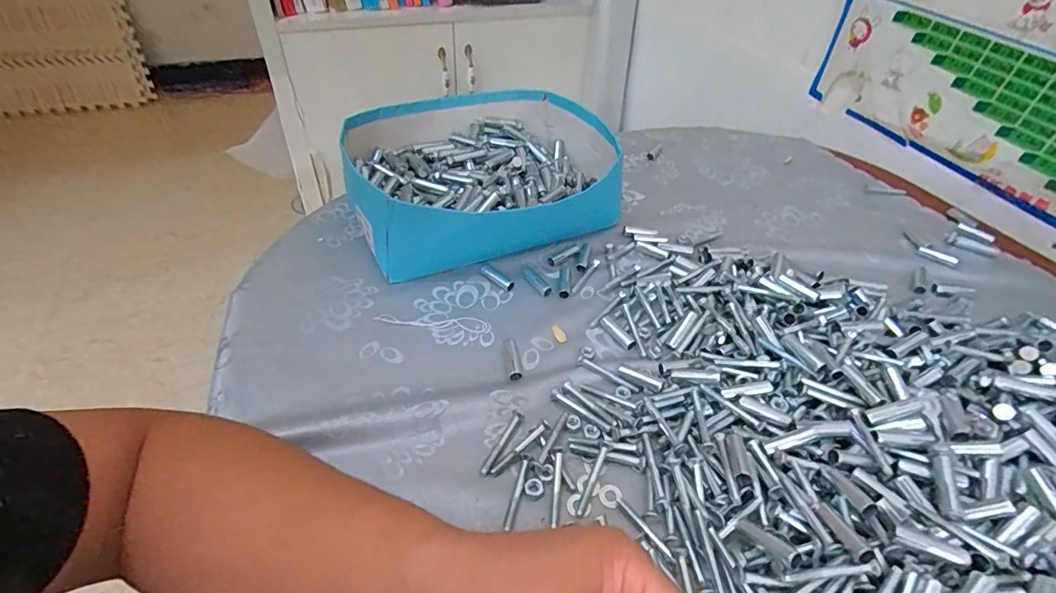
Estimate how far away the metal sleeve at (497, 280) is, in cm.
52.0
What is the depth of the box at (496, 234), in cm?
59.8
